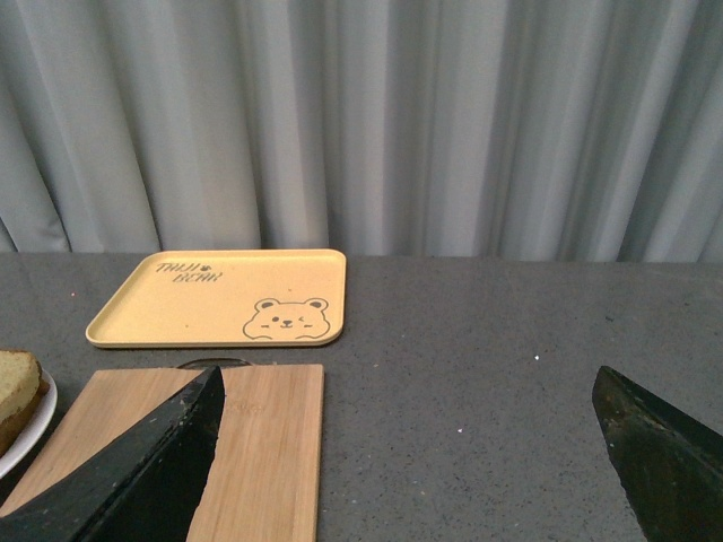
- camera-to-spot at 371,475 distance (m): 0.381
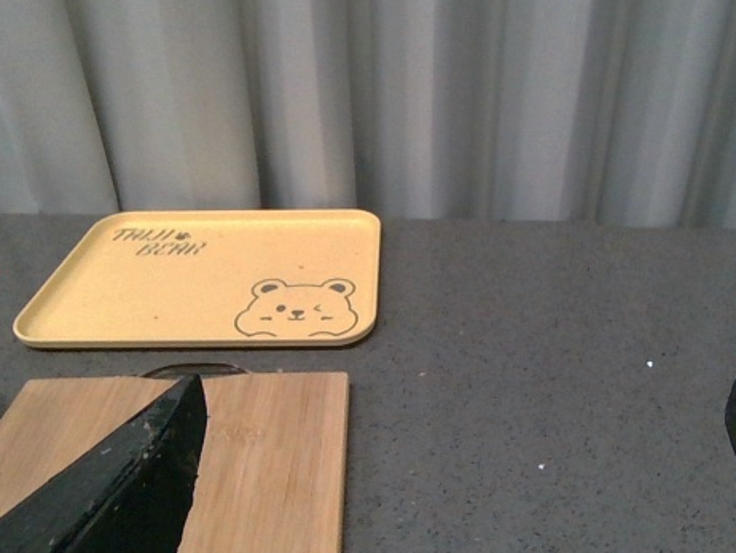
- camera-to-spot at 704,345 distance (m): 0.521
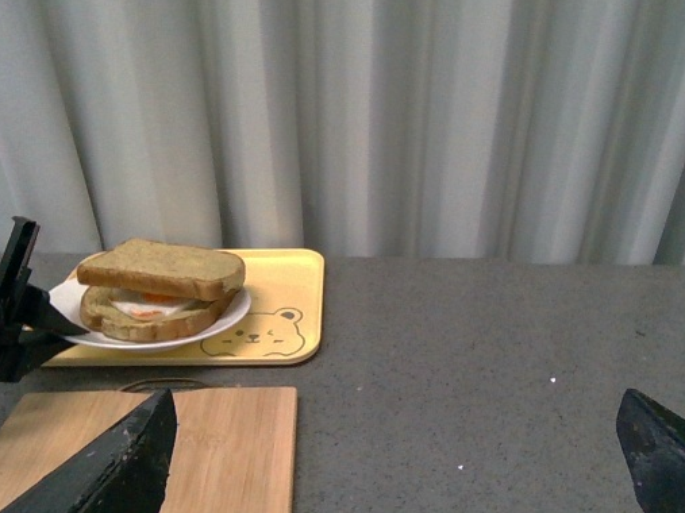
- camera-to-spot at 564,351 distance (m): 0.544
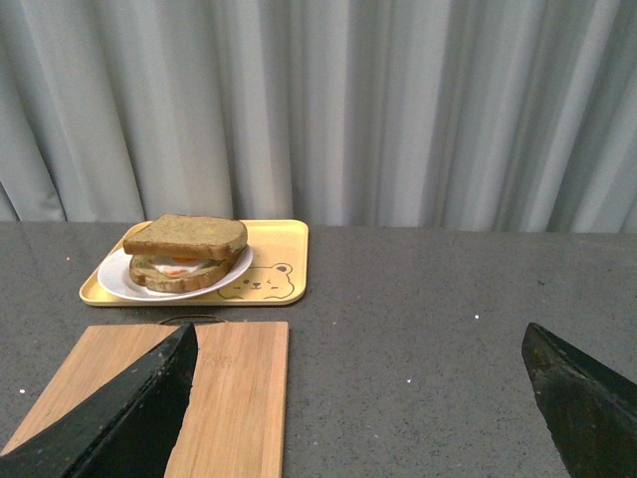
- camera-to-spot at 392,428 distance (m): 0.374
